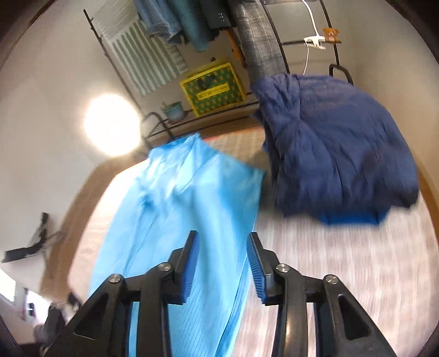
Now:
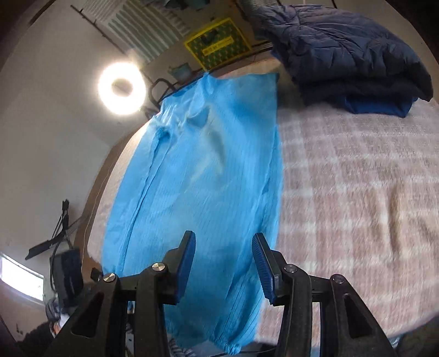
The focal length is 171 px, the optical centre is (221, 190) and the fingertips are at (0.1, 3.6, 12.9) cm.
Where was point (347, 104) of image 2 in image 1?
[322, 217]
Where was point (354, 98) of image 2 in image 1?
[331, 211]
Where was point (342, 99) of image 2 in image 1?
[319, 211]
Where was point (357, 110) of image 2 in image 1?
[331, 221]
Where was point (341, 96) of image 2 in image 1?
[319, 210]
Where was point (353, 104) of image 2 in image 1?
[329, 215]
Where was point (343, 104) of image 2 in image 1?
[319, 216]
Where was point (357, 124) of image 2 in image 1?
[326, 244]
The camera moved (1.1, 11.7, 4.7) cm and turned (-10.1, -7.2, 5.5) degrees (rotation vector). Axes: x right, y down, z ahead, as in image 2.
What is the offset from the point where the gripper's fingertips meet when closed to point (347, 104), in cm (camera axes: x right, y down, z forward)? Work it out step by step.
In image 1: (322, 217)
Lens distortion: too large to triangulate
Estimated depth ≈ 17.1 cm
Right of the camera ≈ 18.0 cm
Down from the camera ≈ -12.3 cm
From the fingertips = (right, down, depth) - fingertips = (18.0, -12.3, 17.1) - (0.1, 3.6, 12.9) = (17.9, -15.9, 4.2) cm
Between the fingers? no
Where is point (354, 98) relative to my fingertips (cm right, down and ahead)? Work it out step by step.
In image 1: (331, 211)
Lens distortion: too large to triangulate
Estimated depth ≈ 16.0 cm
Right of the camera ≈ 18.9 cm
Down from the camera ≈ -13.1 cm
From the fingertips = (right, down, depth) - fingertips = (18.9, -13.1, 16.0) - (0.1, 3.6, 12.9) = (18.8, -16.7, 3.1) cm
Between the fingers? no
